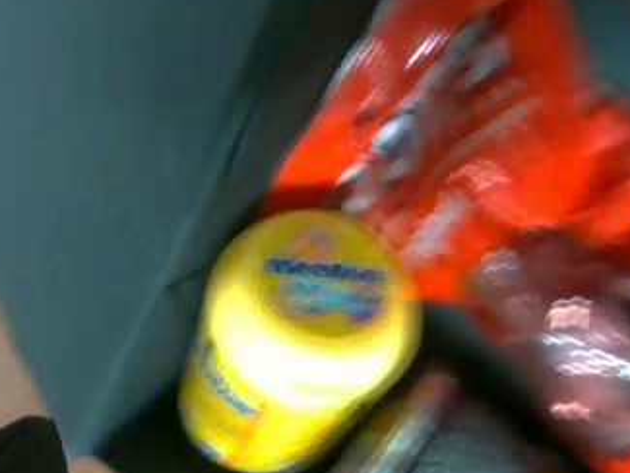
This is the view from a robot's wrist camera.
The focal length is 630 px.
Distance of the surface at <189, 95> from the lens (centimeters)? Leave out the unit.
15.3
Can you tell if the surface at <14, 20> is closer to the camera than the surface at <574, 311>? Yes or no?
no
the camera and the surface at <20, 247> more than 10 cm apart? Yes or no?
yes
